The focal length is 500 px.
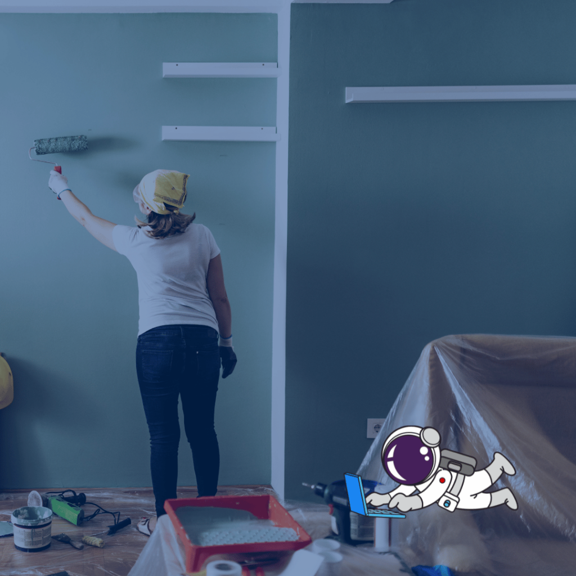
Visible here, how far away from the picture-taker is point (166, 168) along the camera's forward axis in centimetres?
212

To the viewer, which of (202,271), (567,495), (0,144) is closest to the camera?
(567,495)

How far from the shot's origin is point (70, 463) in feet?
7.05

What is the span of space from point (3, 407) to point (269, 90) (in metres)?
1.72

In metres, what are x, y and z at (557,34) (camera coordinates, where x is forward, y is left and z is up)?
(1.94, -1.05, 0.99)

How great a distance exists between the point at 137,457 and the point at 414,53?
6.64 ft

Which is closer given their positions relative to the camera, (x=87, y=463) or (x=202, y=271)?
(x=202, y=271)

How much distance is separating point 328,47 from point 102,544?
1984 mm

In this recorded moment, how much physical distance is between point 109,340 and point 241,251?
0.69m

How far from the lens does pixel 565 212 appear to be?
1.99 metres

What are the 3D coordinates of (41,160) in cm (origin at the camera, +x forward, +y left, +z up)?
(208, 103, 54)

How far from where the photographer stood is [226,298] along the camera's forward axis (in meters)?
1.85

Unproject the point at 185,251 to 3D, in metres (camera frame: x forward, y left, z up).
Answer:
(1.69, 0.35, 0.13)

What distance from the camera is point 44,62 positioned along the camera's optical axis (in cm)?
205

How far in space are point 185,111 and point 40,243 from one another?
2.73 ft

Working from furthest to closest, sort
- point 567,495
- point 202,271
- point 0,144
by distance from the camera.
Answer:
point 0,144, point 202,271, point 567,495

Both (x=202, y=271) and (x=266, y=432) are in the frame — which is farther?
(x=266, y=432)

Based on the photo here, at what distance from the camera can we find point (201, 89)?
6.88 feet

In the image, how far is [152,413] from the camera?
5.57 feet

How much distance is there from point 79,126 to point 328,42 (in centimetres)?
108

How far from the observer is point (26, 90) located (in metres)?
2.06

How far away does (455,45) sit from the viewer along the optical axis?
1.93 metres
